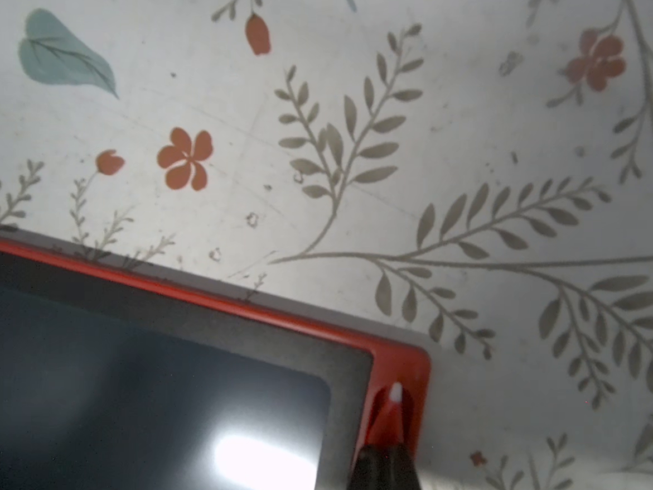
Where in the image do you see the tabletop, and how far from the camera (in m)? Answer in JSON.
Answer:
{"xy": [624, 158], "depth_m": 0.080}

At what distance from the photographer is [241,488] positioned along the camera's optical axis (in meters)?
0.106

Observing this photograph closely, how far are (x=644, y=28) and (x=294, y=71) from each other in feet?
0.278

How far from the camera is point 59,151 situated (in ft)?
0.400

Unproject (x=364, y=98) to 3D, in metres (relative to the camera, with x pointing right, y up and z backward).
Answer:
(0.011, 0.035, -0.096)

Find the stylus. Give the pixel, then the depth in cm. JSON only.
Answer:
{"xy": [392, 417], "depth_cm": 9.1}

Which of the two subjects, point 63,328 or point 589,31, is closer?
point 589,31

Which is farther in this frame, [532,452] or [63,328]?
[63,328]

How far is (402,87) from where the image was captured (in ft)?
0.307

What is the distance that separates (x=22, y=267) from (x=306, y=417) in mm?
88

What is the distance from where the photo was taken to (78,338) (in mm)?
116

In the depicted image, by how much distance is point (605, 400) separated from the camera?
8.3 cm

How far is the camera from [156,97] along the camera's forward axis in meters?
0.113

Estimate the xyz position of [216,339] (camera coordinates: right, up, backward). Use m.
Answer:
(-0.028, -0.024, -0.106)

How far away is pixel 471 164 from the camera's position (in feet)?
0.295

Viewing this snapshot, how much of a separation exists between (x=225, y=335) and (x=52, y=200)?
6.4cm

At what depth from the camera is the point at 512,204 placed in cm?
8.8

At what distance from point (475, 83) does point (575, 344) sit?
0.216 ft

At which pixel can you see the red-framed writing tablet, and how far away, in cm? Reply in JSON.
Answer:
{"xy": [102, 389], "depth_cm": 11.5}

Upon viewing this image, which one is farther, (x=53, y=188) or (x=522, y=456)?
(x=53, y=188)
